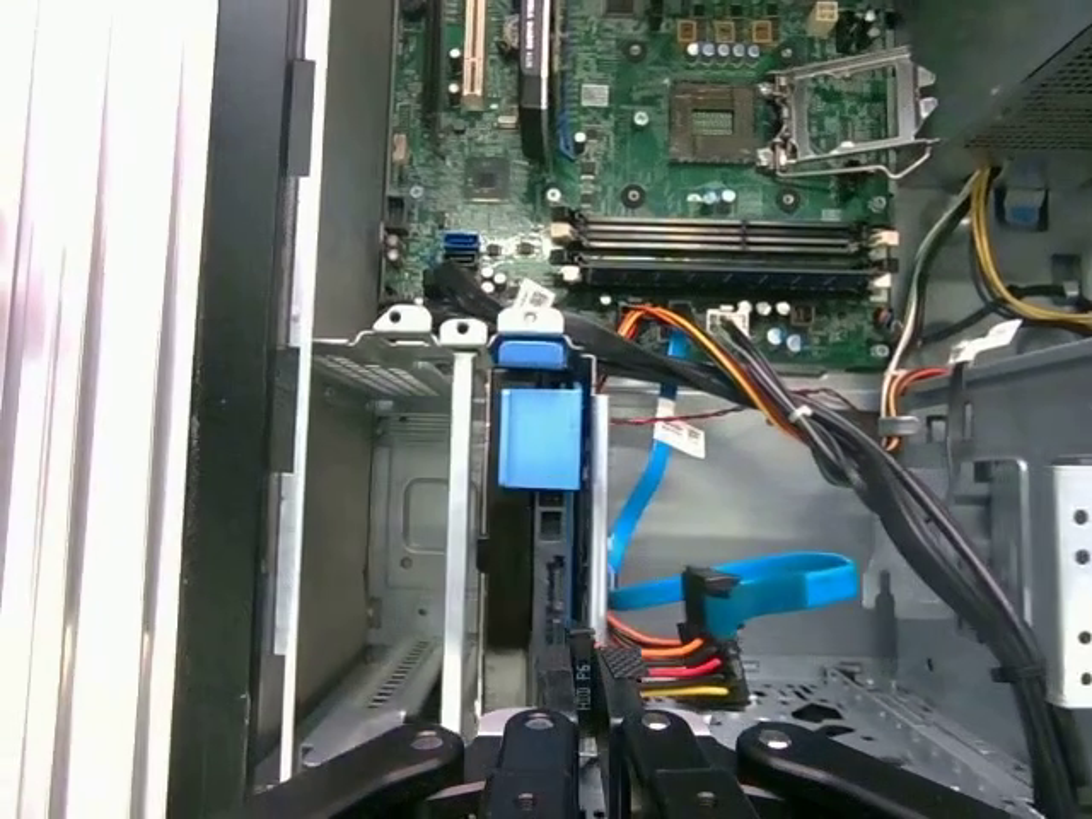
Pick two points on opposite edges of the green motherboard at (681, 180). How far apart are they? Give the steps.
Actual size: about 24.1 cm
Edge pixels: (390, 173), (888, 186)
Size in the image = sqrt((888 - 390)^2 + (186 - 173)^2) = 498 px
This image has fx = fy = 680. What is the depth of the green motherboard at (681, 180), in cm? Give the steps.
Distance = focal length * actual size / size in the image = 680 * 24.1 / 498 = 32.9 cm
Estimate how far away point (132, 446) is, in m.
0.339
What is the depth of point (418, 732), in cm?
11.0
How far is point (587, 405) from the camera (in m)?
0.189
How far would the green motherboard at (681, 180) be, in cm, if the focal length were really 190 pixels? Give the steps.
Distance = focal length * actual size / size in the image = 190 * 24.1 / 498 = 9.2 cm
